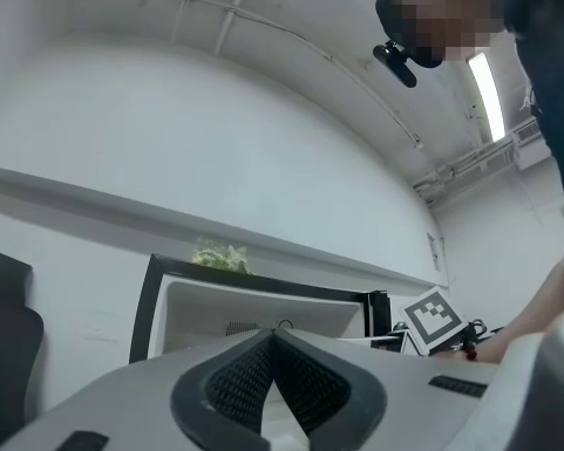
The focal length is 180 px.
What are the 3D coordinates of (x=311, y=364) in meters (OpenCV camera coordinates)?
(0.013, 0.061, 0.063)

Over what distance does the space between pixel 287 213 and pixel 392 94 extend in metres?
2.037

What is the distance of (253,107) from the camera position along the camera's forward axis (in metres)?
1.162

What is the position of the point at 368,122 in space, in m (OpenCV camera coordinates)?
(1.016, -1.225, 1.846)

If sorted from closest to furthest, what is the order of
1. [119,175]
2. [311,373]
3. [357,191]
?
1. [311,373]
2. [119,175]
3. [357,191]

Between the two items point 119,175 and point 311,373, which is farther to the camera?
point 119,175

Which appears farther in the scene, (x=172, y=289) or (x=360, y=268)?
(x=360, y=268)

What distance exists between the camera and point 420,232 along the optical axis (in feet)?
6.408

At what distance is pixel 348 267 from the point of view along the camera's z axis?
44.90 inches

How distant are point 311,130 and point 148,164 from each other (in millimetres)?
1253

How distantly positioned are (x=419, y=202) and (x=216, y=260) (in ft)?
10.425

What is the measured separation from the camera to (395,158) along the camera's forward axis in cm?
221.2

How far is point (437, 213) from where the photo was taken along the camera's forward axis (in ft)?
8.907

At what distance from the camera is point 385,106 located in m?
1.563

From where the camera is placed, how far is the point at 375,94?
1.518 metres

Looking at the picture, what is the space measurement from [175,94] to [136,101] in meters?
0.240

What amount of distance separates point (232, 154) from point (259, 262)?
0.579 m

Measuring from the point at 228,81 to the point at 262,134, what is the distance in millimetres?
635

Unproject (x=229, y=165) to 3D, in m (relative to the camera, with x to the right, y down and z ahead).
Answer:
(-0.257, -0.298, 0.838)

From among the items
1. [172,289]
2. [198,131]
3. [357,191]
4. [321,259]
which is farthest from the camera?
[357,191]

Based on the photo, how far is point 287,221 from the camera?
2.871 feet

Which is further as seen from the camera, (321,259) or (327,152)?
(327,152)

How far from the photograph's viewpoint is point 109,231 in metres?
0.553
